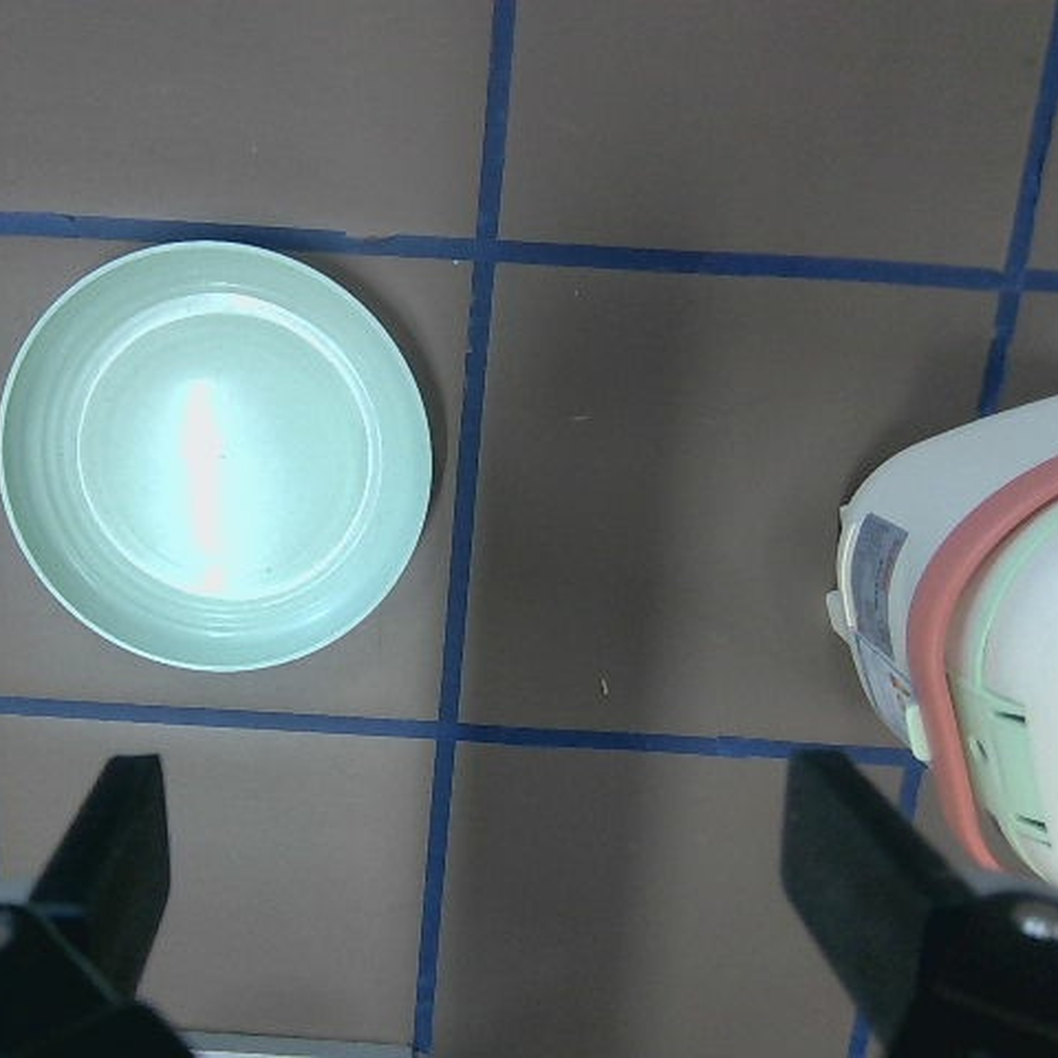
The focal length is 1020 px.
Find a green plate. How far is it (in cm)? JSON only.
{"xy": [217, 452], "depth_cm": 48.7}
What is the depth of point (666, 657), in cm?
50.4
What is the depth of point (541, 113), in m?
0.46
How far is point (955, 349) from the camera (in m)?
0.48
